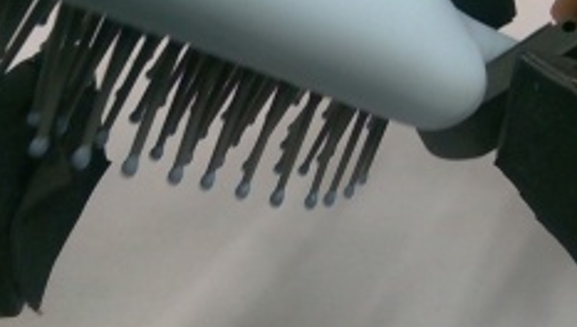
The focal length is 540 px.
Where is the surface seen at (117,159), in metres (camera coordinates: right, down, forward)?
(-0.063, -0.002, 0.198)

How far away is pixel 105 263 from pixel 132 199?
0.026 meters

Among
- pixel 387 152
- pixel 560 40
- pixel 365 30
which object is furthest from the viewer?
pixel 387 152

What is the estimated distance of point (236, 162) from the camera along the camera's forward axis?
211 millimetres

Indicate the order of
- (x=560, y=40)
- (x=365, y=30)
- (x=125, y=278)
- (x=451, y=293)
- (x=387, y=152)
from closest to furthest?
(x=365, y=30)
(x=560, y=40)
(x=125, y=278)
(x=451, y=293)
(x=387, y=152)

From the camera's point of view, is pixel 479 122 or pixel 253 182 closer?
pixel 479 122

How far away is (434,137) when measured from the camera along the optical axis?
4.92 inches

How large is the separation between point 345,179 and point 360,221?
1.9 cm

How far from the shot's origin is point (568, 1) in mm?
159

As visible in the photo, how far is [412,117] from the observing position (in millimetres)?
90

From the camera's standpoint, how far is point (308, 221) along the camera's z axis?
0.668 ft

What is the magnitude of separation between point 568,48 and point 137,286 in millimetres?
137

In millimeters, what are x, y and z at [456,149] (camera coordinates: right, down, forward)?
(39, -3, 126)

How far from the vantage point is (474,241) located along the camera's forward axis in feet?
0.716

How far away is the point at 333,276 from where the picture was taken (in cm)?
19.2

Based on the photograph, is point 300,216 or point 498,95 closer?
point 498,95

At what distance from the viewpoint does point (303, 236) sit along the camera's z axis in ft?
0.653

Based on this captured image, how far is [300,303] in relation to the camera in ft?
0.600

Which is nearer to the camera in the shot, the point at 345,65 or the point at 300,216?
the point at 345,65

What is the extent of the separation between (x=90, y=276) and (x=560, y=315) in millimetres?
169

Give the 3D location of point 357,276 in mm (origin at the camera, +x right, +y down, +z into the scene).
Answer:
(24, 39, 195)

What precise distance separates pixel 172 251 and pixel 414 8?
0.129 m

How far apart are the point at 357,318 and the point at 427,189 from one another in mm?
70
